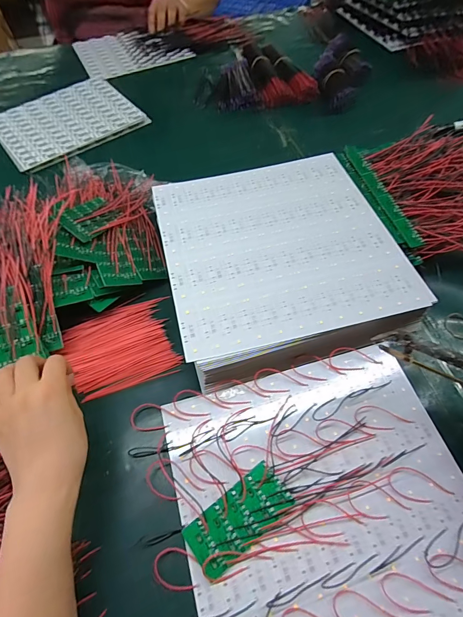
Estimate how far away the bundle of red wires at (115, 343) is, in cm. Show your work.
Edges: (63, 355), (165, 321)
True span ≈ 13.1 cm
Apparent span = √((165 - 63)² + (355 - 321)²) = 108 px
Focal length ≈ 340 px
Depth = focal length × true span / apparent span = 340 × 13.1 / 108 = 41.2 cm
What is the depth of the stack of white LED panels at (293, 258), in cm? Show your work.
Edges: (181, 344), (434, 294)
True span ≈ 33.9 cm
Apparent span = √((434 - 181)² + (344 - 294)²) = 258 px
Depth = focal length × true span / apparent span = 340 × 33.9 / 258 = 44.7 cm
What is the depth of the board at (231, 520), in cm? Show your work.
Edges: (195, 559), (282, 483)
True span ≈ 10.7 cm
Apparent span = √((282 - 195)² + (559 - 483)²) = 116 px
Depth = focal length × true span / apparent span = 340 × 10.7 / 116 = 31.4 cm
